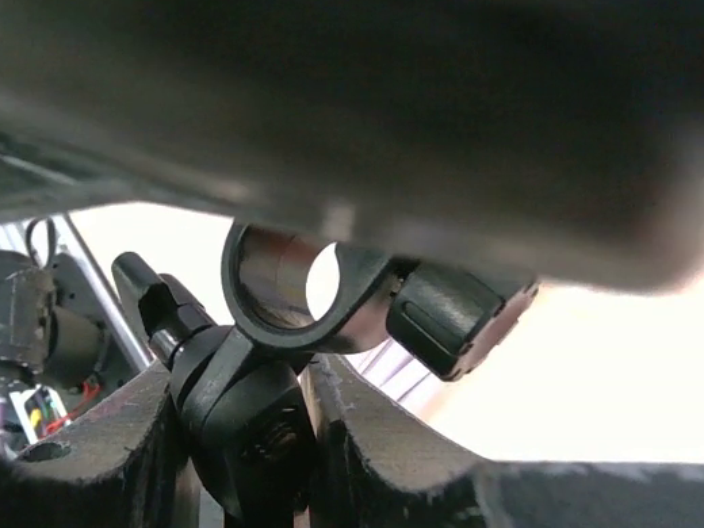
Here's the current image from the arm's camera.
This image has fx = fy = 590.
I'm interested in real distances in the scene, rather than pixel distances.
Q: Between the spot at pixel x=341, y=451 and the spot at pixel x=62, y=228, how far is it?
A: ~528 mm
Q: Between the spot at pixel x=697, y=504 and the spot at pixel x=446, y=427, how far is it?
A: ~360 mm
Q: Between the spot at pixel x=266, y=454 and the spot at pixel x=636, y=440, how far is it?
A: ~324 mm
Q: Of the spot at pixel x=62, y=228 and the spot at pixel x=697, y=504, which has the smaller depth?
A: the spot at pixel x=697, y=504
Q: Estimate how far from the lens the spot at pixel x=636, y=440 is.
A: ~353 mm
